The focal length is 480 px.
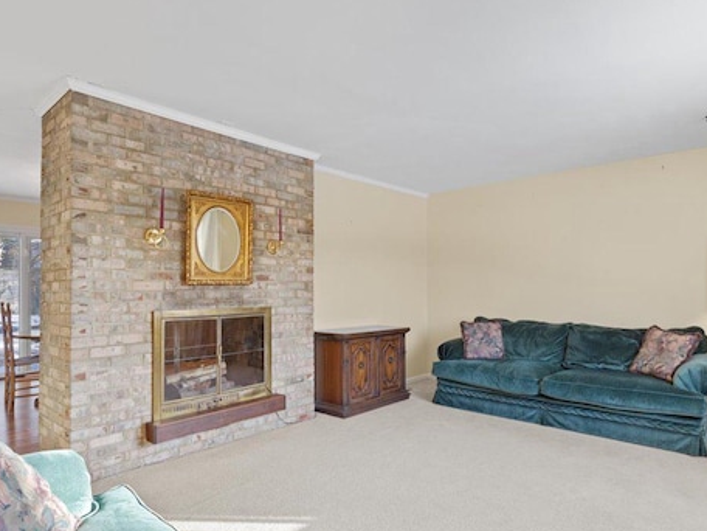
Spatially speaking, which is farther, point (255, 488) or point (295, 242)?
point (295, 242)

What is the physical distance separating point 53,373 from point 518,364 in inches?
155

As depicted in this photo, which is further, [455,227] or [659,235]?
[455,227]

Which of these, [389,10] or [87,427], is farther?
[87,427]

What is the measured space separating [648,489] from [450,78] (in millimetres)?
2762

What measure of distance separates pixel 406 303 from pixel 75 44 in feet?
15.1

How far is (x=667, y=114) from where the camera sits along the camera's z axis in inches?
146

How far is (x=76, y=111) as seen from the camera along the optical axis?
9.97ft

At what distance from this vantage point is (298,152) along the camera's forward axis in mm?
4542

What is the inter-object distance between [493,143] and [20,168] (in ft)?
16.0

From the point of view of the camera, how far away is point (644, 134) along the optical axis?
13.7ft

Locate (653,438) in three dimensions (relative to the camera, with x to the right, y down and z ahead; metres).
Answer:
(2.29, 1.33, 3.71)

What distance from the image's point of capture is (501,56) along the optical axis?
277 cm

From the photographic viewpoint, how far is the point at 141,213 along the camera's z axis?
11.0ft

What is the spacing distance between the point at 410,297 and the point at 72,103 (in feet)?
14.4

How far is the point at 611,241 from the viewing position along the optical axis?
16.7 feet

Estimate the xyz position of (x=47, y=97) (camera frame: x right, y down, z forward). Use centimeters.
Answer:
(-203, -111, 320)

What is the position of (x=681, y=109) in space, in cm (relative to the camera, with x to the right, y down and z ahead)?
(235, -111, 360)

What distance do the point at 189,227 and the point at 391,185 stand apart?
3096mm

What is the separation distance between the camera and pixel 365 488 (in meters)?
2.87

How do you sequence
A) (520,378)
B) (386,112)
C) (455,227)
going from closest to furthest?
1. (386,112)
2. (520,378)
3. (455,227)

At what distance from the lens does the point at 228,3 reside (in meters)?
2.24

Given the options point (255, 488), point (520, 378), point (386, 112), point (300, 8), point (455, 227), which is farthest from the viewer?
point (455, 227)
